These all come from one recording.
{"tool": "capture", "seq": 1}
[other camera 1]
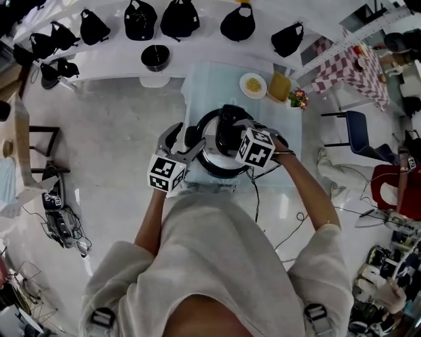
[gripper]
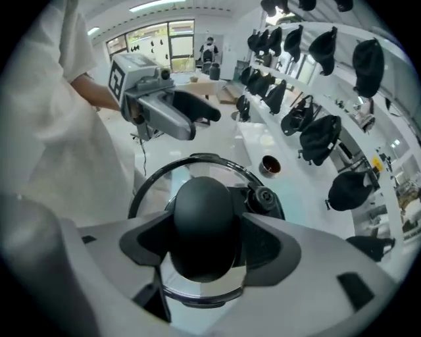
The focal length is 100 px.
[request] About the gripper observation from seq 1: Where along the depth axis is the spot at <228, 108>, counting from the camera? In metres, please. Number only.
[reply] 2.104
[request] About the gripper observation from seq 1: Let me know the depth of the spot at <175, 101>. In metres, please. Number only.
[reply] 0.160
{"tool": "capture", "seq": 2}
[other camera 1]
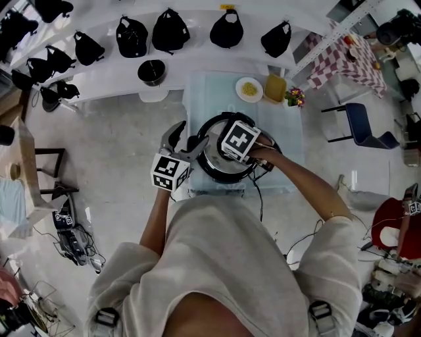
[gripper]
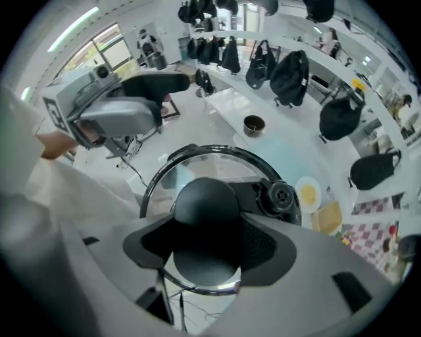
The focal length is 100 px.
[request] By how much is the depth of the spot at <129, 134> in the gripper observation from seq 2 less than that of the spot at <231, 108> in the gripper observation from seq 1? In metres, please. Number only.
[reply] 2.027
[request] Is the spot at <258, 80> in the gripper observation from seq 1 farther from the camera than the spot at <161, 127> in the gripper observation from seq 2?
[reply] no
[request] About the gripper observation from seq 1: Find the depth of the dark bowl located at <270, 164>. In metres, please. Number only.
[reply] 0.955
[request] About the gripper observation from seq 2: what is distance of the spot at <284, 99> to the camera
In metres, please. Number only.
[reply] 0.350
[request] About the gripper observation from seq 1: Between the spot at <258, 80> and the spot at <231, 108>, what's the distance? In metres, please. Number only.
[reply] 1.563
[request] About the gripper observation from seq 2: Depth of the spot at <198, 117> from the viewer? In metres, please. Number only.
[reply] 1.431
